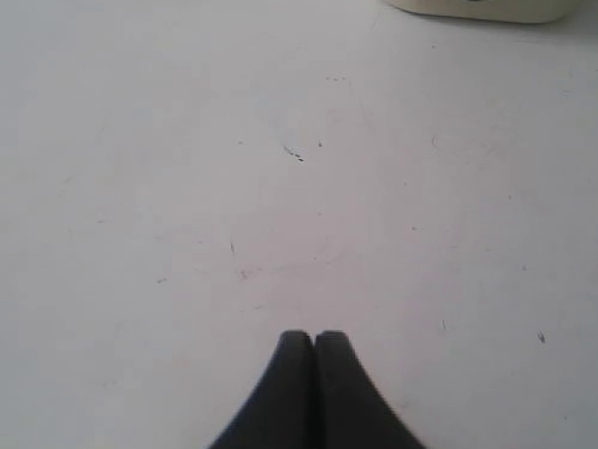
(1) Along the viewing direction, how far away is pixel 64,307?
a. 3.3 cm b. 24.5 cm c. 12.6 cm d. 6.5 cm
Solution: b. 24.5 cm
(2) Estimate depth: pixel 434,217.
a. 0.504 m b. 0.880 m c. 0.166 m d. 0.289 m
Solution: d. 0.289 m
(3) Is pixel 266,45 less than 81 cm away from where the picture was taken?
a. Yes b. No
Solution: a. Yes
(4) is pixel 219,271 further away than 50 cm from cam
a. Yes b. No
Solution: b. No
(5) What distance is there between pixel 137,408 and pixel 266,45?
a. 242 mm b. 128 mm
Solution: a. 242 mm
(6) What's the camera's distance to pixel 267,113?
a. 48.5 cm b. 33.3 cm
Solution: b. 33.3 cm
